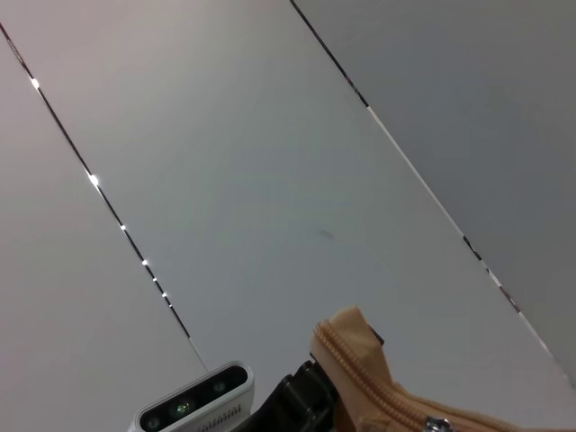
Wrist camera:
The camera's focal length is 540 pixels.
The depth of the surface at column 163, row 249 is 77.5 cm.
Measured from the camera, the farther of the surface at column 426, row 22 and the surface at column 175, row 121 is the surface at column 175, row 121.
Between the surface at column 24, row 22 and the surface at column 421, row 20, the one lying at greater depth is the surface at column 24, row 22.
In this image, the depth of the surface at column 515, row 387 is roughly 76.9 cm.
